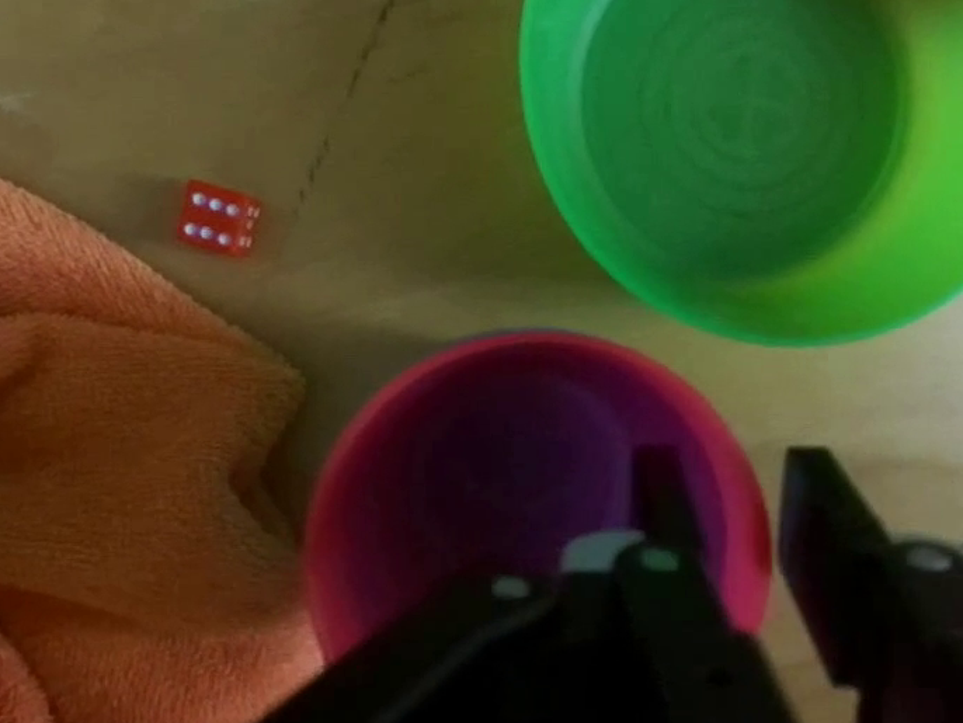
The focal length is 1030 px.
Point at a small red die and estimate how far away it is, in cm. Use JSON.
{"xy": [221, 212], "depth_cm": 24.2}
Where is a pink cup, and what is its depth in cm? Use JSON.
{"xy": [476, 468], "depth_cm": 19.4}
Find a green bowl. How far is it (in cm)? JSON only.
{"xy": [800, 58], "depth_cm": 25.9}
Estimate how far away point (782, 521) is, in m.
0.172
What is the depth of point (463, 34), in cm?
25.5
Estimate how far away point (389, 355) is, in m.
0.263
